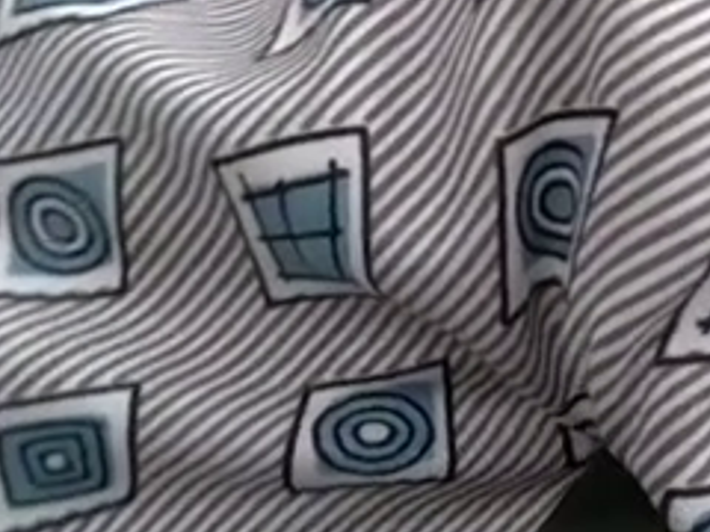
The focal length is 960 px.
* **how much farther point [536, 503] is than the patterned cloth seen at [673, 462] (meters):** 0.022
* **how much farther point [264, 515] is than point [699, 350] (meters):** 0.031
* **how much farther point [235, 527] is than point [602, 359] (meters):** 0.027
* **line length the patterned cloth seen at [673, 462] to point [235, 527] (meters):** 0.051
